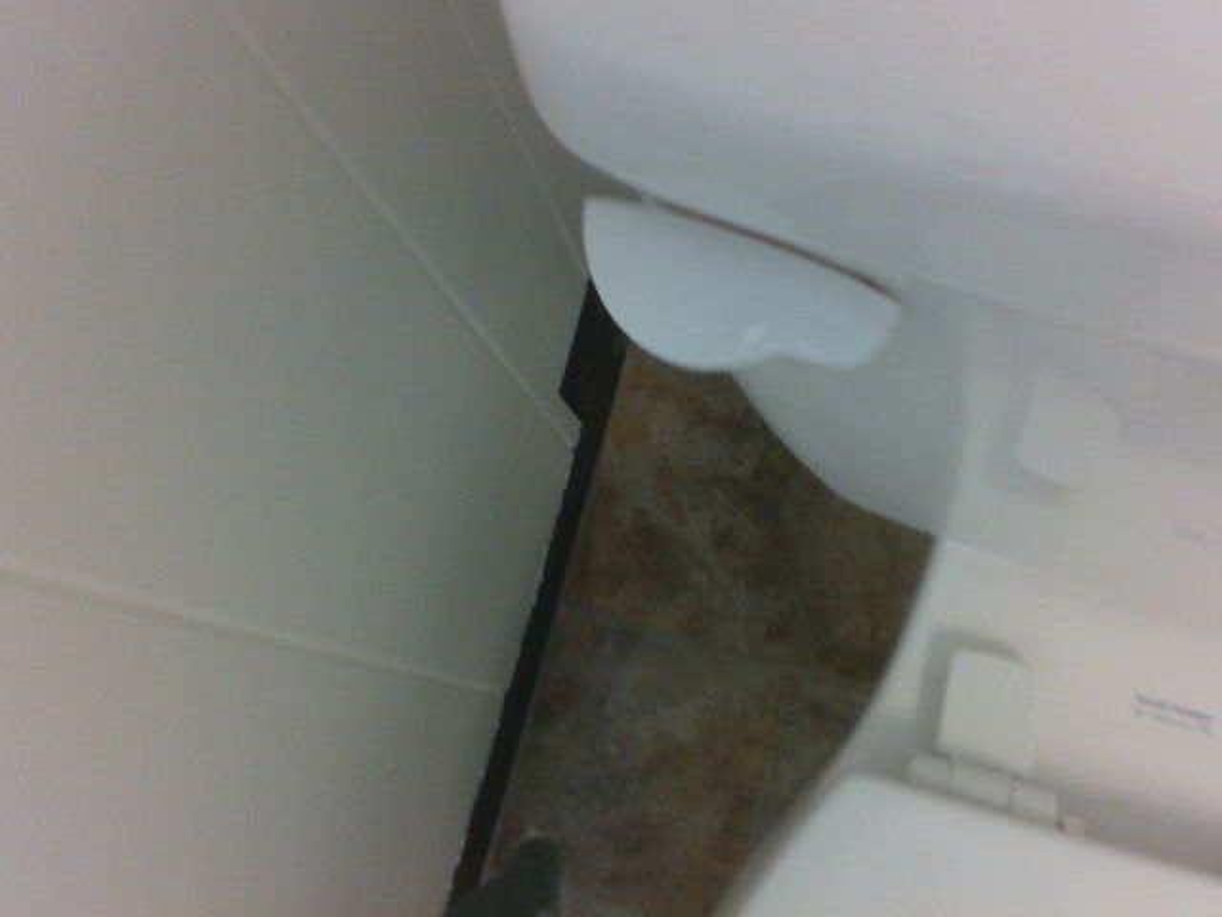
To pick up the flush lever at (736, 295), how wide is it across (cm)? 3.1 cm
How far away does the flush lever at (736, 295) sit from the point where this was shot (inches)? 10.0 in
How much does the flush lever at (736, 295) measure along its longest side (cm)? 6.8 cm
